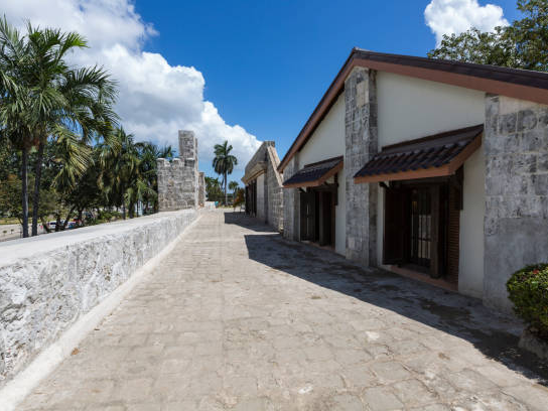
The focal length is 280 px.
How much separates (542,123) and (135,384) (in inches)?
205

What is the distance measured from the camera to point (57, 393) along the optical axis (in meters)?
2.22

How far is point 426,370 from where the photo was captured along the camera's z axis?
2.54 metres

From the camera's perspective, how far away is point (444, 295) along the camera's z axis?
14.9 feet

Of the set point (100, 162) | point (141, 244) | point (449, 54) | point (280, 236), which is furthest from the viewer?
point (100, 162)

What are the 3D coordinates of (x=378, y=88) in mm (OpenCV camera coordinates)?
(2469, -2772, 6518)

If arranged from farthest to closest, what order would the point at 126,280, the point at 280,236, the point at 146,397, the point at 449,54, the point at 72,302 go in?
the point at 449,54, the point at 280,236, the point at 126,280, the point at 72,302, the point at 146,397

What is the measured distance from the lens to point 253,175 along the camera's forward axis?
20617 millimetres

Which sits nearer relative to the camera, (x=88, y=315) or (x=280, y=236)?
(x=88, y=315)

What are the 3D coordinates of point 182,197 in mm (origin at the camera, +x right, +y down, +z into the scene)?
(-5662, -461, 17196)

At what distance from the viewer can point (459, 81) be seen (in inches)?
168

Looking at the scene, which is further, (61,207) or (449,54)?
(61,207)

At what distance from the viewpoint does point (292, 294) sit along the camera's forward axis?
4.67 metres

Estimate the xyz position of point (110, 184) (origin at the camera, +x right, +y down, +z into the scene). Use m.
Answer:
(-13.75, -1.72, 23.26)

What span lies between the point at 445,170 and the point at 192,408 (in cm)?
424

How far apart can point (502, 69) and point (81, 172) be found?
1066cm

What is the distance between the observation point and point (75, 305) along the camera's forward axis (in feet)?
10.2

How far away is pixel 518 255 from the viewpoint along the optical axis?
357 cm

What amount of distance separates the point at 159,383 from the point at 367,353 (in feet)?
6.54

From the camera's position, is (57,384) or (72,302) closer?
(57,384)

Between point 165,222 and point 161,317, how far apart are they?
4942 millimetres

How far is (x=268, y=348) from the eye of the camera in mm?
2947

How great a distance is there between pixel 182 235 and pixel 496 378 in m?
11.0
